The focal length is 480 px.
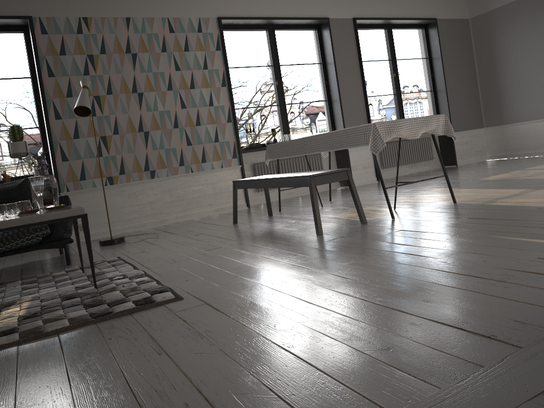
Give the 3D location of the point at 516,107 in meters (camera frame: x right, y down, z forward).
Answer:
(4.21, -1.67, 8.10)

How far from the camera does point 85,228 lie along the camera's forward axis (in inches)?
111

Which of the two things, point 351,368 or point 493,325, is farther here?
point 493,325

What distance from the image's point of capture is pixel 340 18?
7.21m

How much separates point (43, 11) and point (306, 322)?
5181 millimetres

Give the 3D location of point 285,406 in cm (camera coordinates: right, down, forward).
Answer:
(4, 51, 124)

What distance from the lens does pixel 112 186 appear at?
18.6ft

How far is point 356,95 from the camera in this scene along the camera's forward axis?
737cm

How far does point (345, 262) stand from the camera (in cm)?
263

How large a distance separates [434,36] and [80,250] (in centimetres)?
716

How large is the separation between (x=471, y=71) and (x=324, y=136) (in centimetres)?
558

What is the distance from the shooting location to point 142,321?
2137 millimetres

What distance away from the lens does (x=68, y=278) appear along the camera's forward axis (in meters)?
3.31

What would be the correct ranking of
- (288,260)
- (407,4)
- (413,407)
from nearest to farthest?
1. (413,407)
2. (288,260)
3. (407,4)

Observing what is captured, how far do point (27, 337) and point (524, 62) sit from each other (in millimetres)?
8313

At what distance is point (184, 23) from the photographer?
6.08 metres

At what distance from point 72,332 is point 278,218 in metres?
3.01

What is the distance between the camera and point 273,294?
2232 millimetres

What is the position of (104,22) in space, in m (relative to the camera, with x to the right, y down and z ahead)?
(-2.03, -2.20, 5.62)

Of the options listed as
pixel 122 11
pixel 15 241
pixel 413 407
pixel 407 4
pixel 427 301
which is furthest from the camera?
pixel 407 4

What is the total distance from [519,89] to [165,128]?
6.00 metres

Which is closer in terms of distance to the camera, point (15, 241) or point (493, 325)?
point (493, 325)

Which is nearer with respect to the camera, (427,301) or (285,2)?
(427,301)
